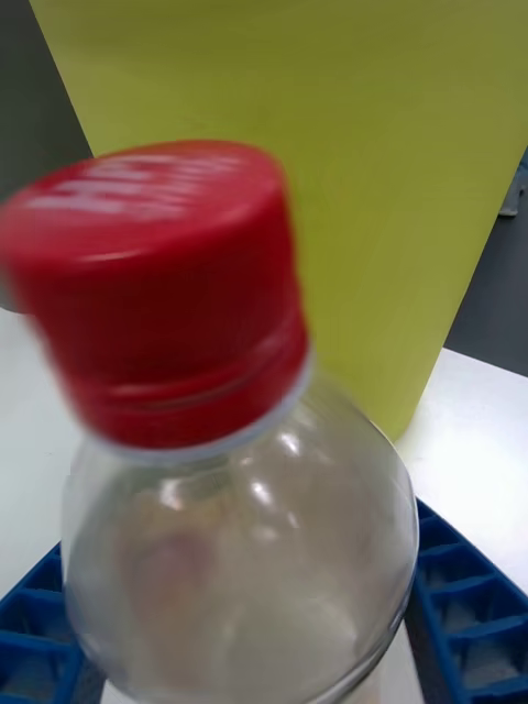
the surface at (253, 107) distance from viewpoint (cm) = 11.2
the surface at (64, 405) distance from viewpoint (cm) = 31.6
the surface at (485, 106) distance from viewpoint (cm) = 11.9
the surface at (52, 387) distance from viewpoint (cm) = 32.9
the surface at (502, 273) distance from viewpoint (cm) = 163.8
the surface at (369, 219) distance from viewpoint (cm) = 13.5
